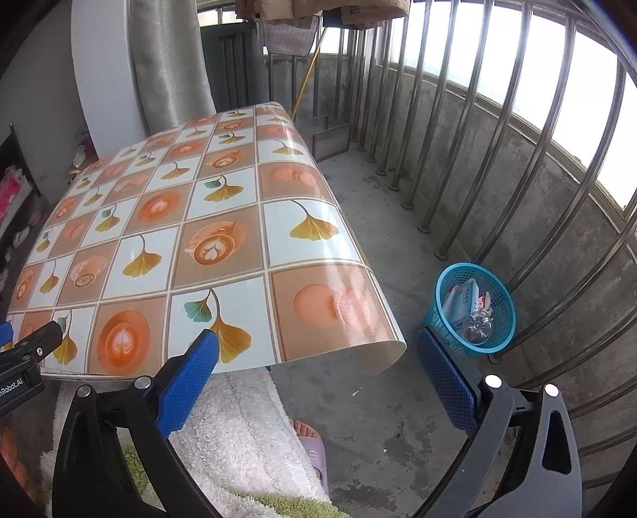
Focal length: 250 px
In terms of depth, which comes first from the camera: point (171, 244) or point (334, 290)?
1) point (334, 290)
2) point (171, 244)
1)
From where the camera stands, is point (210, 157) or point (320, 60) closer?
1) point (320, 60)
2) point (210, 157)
2)
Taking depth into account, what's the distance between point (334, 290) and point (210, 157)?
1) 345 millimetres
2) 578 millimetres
1)
